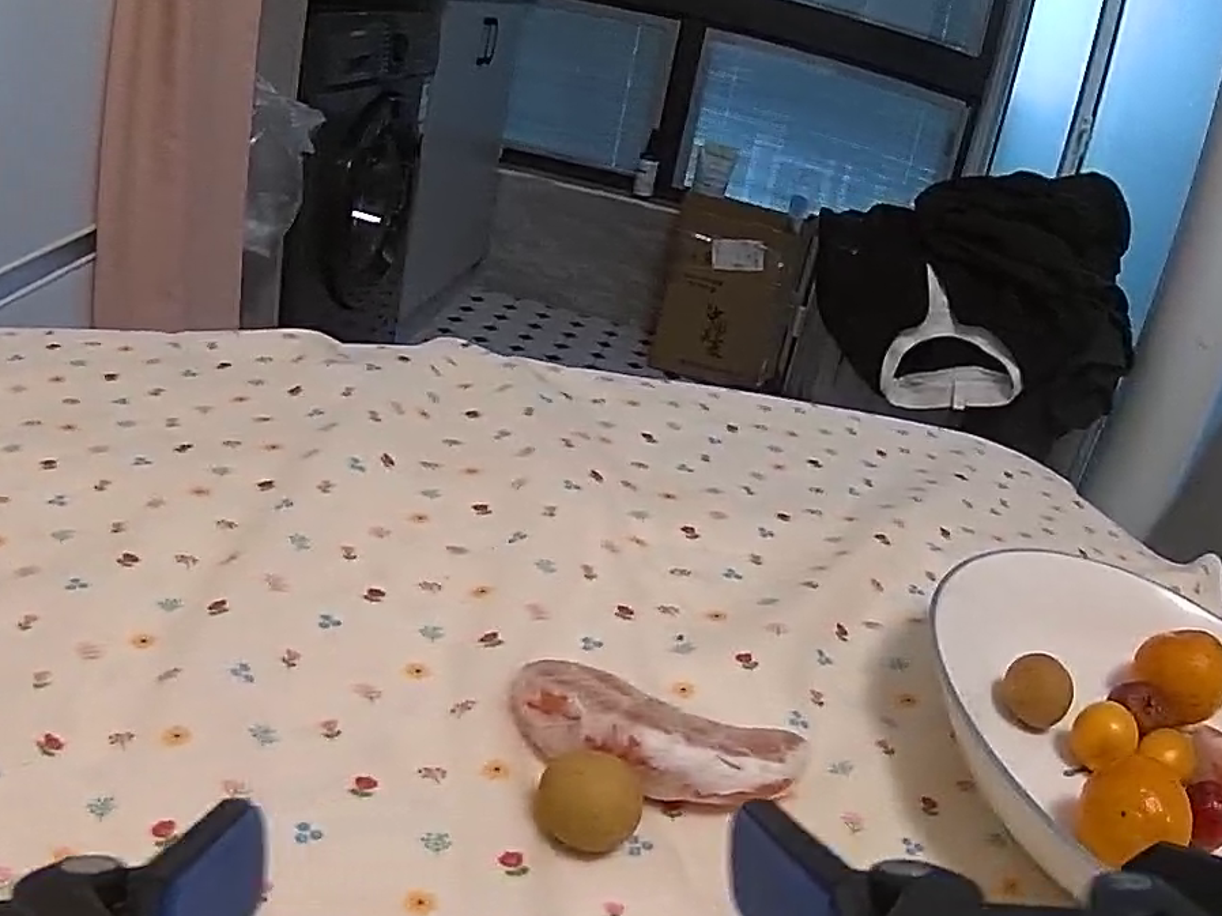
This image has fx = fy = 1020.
Camera directions only: what left/right, up/down and forward/back move takes the small round fruit at (x=583, y=795) to the flowered cloth at (x=2, y=604)? Round it. left 7 inches, up 2 inches and forward 2 inches
Does the small round fruit at (x=583, y=795) span less than 2 inches in width? Reply YES or NO. YES
